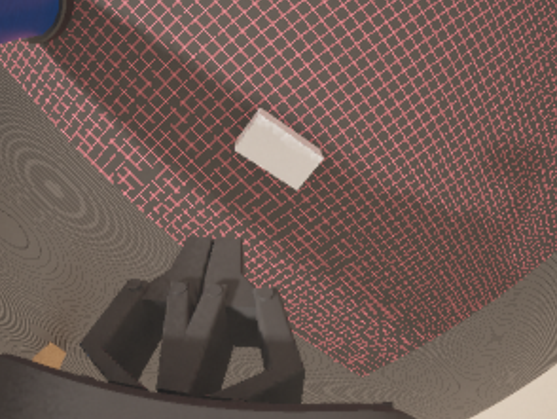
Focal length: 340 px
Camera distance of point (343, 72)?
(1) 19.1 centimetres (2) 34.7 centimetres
(2)
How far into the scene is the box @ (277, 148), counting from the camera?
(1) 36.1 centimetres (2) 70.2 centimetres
(1)
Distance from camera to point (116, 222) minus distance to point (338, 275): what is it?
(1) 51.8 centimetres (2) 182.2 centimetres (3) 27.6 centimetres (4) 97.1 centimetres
(4)
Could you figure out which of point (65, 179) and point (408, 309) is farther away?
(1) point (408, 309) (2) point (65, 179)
(2)
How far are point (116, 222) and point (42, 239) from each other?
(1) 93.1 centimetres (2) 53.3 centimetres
(2)
